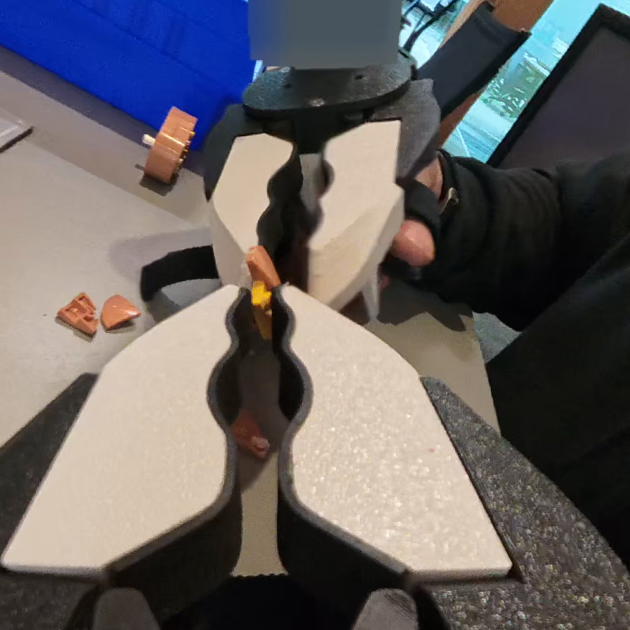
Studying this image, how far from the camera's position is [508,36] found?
3.164 ft

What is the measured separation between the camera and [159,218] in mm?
285

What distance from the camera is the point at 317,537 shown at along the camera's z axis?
67mm

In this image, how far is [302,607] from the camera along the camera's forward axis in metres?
0.169

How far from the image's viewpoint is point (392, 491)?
0.241 feet

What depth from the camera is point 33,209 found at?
0.234m

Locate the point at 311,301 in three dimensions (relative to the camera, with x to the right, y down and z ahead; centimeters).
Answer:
(-0.2, -0.3, 11.9)

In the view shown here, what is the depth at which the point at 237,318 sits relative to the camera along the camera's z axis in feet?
0.380

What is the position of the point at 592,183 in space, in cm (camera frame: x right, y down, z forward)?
(20.1, -9.6, 40.8)

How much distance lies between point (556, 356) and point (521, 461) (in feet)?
0.885

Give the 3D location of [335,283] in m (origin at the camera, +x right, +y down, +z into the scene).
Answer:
(0.005, -0.009, 0.155)

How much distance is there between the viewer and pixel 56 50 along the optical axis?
32.0 centimetres

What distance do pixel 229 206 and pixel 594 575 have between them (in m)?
0.149

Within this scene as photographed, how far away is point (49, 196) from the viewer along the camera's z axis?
9.73 inches
